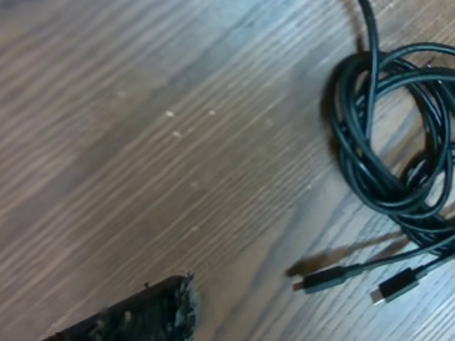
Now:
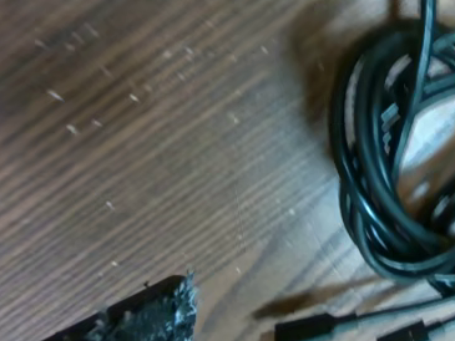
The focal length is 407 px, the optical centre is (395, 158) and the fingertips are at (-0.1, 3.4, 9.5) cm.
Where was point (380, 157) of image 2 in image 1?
[358, 125]
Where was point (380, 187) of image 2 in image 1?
[361, 142]
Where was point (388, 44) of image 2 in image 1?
[354, 63]
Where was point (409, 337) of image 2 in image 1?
[402, 280]
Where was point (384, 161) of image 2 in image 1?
[361, 128]
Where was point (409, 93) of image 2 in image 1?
[369, 88]
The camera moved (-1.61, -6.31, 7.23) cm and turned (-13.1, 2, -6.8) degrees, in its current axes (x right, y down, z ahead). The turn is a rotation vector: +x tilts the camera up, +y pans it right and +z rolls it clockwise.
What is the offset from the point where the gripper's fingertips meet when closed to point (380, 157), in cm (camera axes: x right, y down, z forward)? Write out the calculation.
Same point in image 1: (358, 125)
Lens distortion: small
Without the rotation = (358, 125) rotated by (13.1, -2, 6.8) degrees = (352, 22)
Shift in y = 22 - 157 = -135 px
Pixels from centre = 22 - 158 = -136 px
Depth = (focal length * move down - pixels from centre * move ahead) / shift = (407 * (-6.31) - (-136) * 7.23) / (-135) = (-2568.17 - (-983.28)) / (-135) = -1584.89 / (-135) = 11.7 cm
Right of the camera = (x - centre x) * depth / focal length = (380 - 395) * 11.7 / 407 = -0.4 cm
Down from the camera = (y - centre y) * depth / focal length = (157 - 158) * 11.7 / 407 = 0.0 cm
From the fingertips = (right, down, depth) - fingertips = (-0.4, 0.0, 11.7) - (-0.1, 3.4, 9.5) = (-0.3, -3.4, 2.2) cm
Would the fingertips close on that exact spot? no
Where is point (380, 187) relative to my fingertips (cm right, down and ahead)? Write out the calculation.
Same point in image 1: (361, 142)
Lens distortion: small
Without the rotation = (361, 142) rotated by (13.1, -2, 6.8) degrees = (353, 41)
Shift in y = 41 - 187 = -146 px
Pixels from centre = 41 - 158 = -117 px
Depth = (focal length * move down - pixels from centre * move ahead) / shift = (407 * (-6.31) - (-117) * 7.23) / (-146) = (-2568.17 - (-845.91)) / (-146) = -1722.26 / (-146) = 11.8 cm
Right of the camera = (x - centre x) * depth / focal length = (380 - 395) * 11.8 / 407 = -0.4 cm
Down from the camera = (y - centre y) * depth / focal length = (187 - 158) * 11.8 / 407 = 0.8 cm
From the fingertips = (right, down, depth) - fingertips = (-0.4, 0.8, 11.8) - (-0.1, 3.4, 9.5) = (-0.3, -2.6, 2.3) cm
Would the fingertips close on that exact spot? no
